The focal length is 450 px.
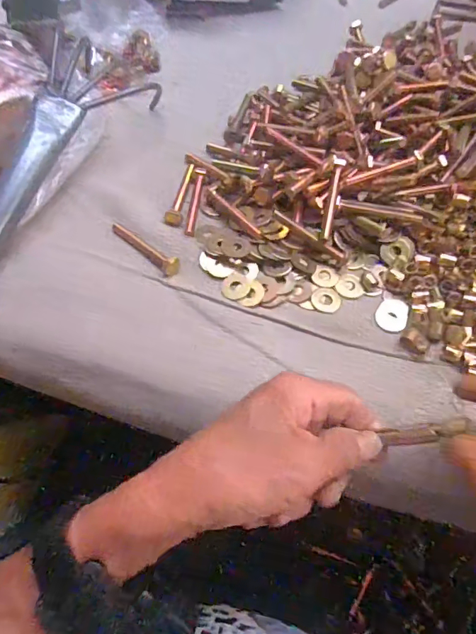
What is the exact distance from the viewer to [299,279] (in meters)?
0.33

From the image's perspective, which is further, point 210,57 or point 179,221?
point 210,57

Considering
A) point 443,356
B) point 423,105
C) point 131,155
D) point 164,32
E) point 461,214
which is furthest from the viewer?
point 164,32

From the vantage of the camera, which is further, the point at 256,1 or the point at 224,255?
the point at 256,1

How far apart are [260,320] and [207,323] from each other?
3.6cm

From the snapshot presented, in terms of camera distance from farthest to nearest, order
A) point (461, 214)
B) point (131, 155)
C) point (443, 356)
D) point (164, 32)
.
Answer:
point (164, 32) → point (131, 155) → point (461, 214) → point (443, 356)

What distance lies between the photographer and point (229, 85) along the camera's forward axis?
1.543 feet

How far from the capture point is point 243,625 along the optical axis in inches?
11.49

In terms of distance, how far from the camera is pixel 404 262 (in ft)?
1.06

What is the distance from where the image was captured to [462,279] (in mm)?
308

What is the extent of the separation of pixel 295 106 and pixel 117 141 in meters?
0.16

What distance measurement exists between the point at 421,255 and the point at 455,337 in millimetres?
68

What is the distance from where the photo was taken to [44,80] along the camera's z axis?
342 mm

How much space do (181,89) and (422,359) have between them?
0.35 meters

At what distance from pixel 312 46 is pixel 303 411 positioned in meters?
0.45

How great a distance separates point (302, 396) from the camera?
0.740ft

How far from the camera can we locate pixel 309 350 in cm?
30.0

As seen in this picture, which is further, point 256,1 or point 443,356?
point 256,1

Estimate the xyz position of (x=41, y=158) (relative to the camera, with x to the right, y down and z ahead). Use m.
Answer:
(-0.144, -0.116, 0.327)

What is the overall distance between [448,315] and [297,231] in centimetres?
11.8

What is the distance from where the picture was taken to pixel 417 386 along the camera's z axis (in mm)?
287

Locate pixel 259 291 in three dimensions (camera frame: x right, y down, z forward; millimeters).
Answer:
(15, -18, 321)

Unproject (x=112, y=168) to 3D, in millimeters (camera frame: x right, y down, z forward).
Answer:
(-111, -131, 394)
